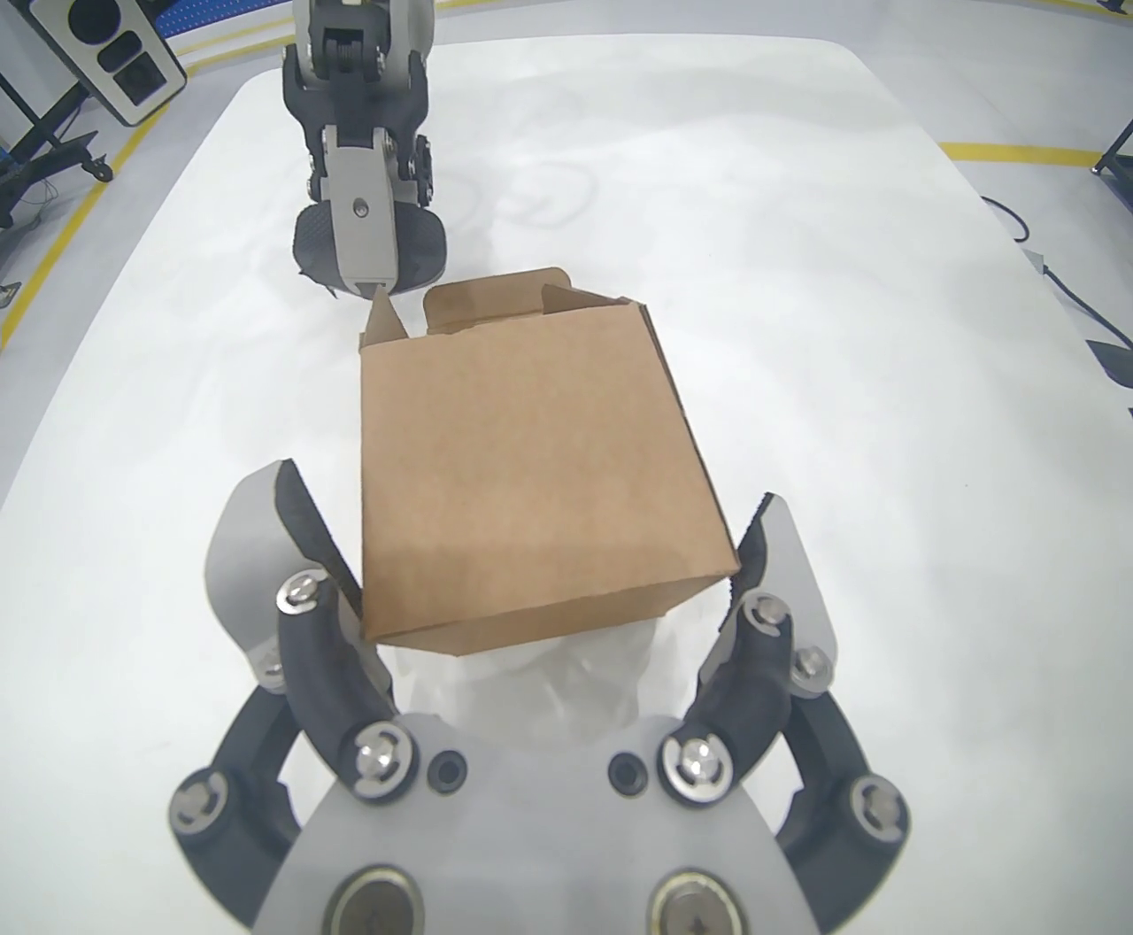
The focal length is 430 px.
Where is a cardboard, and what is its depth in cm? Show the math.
Pixel: (536, 491)
Edges: (362, 482), (690, 434)
Size in pixels = √((690 − 362)² + (482 − 434)²) = 331 px
True size ≈ 8.1 cm
Distance = focal length × true size ÷ size in pixels = 430 × 8.1 ÷ 331 = 10.5 cm
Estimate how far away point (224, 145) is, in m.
0.330
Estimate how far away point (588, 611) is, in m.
0.107
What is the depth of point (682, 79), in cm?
33.7
